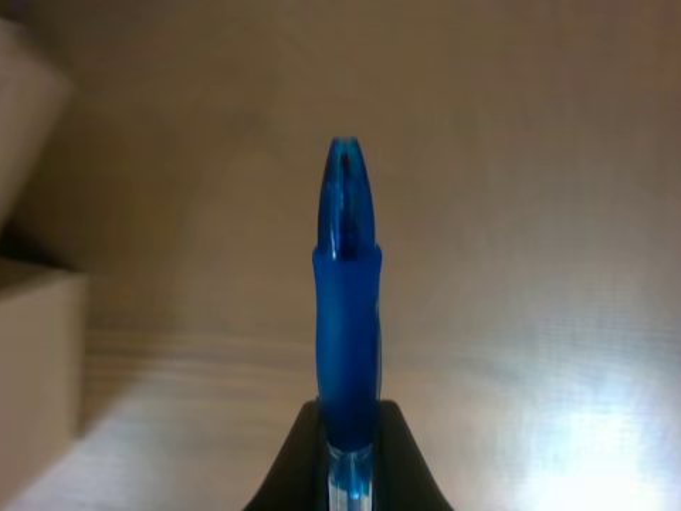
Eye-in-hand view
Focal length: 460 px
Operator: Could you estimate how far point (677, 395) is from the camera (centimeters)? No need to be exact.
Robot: about 28 centimeters
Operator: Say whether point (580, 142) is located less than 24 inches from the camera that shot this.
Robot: yes
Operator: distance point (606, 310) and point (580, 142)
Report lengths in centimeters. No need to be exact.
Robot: about 10 centimeters
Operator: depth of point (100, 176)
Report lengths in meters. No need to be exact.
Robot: about 0.30 meters
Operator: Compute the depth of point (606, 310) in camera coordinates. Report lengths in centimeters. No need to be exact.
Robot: about 27 centimeters
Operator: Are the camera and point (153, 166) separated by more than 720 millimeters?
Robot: no
